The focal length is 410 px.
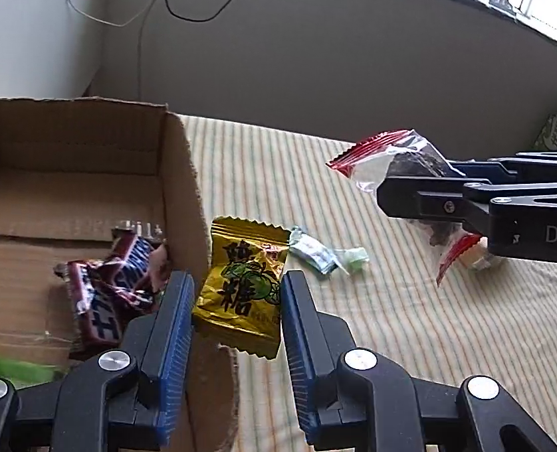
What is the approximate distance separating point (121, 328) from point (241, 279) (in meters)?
0.105

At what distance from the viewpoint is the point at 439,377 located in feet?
0.802

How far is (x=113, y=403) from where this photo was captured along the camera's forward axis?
0.070m

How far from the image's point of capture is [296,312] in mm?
102

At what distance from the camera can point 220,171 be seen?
1.138ft

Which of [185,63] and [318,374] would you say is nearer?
[318,374]

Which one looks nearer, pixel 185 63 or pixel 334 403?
pixel 334 403

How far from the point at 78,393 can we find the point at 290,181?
1.005ft

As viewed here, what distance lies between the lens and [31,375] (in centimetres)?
16.5

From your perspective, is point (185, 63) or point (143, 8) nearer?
point (143, 8)

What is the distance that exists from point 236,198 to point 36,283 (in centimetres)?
16.9

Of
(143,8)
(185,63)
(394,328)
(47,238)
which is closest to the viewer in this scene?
(47,238)

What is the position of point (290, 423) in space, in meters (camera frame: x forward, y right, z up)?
(0.201, 0.008, -0.105)

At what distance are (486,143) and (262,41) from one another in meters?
0.618

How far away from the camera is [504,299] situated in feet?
1.047

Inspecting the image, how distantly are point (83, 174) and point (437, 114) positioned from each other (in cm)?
78.8

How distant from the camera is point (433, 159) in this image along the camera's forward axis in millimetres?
179

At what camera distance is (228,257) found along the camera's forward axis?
4.81 inches

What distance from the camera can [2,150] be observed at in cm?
26.1

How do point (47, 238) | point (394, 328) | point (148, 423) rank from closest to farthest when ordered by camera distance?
point (148, 423), point (47, 238), point (394, 328)

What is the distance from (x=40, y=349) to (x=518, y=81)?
1031 mm

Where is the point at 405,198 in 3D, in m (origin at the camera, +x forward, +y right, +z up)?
(0.167, 0.054, 0.011)

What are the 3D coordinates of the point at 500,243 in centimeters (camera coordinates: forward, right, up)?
(11.1, 6.7, -0.7)
